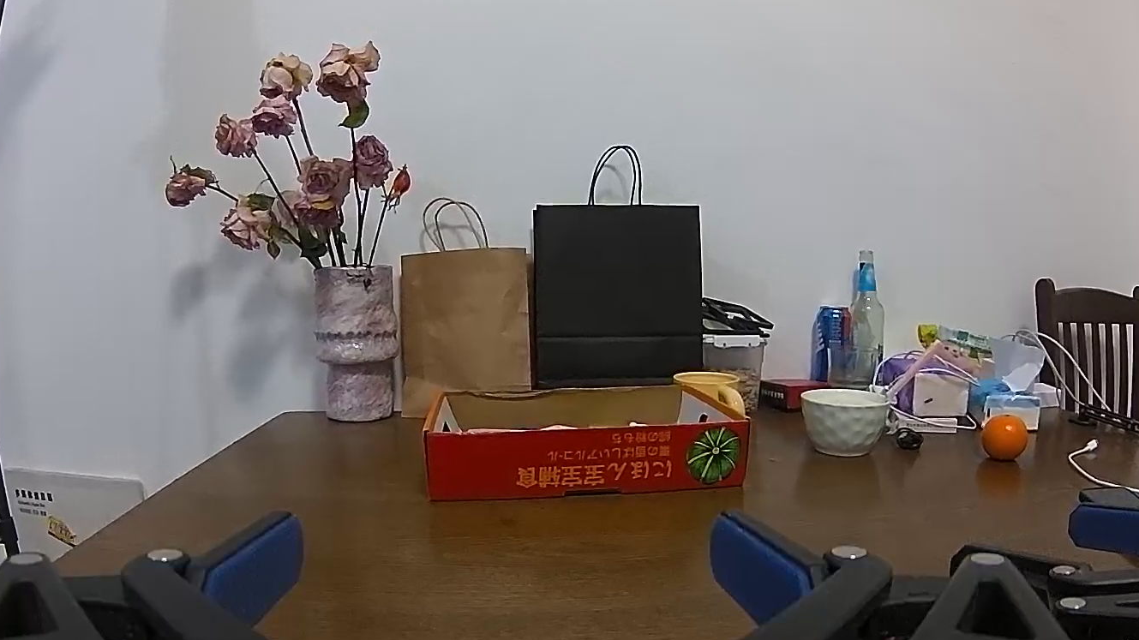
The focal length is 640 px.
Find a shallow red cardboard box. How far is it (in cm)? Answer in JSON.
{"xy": [490, 445], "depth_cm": 60.9}
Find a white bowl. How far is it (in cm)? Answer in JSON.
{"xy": [847, 422], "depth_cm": 68.5}
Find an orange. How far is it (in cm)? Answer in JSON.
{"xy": [1004, 438], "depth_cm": 60.8}
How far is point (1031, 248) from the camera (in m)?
1.010
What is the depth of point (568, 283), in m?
0.950
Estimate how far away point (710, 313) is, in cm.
97.1
